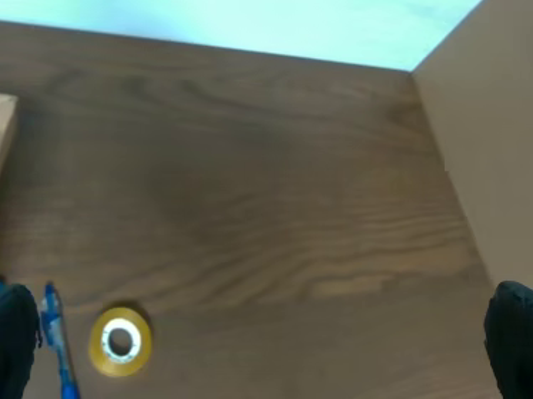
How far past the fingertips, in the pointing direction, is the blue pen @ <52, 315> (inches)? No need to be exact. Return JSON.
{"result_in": 9}

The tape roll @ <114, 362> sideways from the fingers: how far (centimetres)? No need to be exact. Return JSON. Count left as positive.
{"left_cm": 13}

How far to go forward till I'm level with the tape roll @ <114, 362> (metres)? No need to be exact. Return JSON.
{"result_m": 0.22}

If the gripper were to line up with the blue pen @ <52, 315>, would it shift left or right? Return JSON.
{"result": "left"}

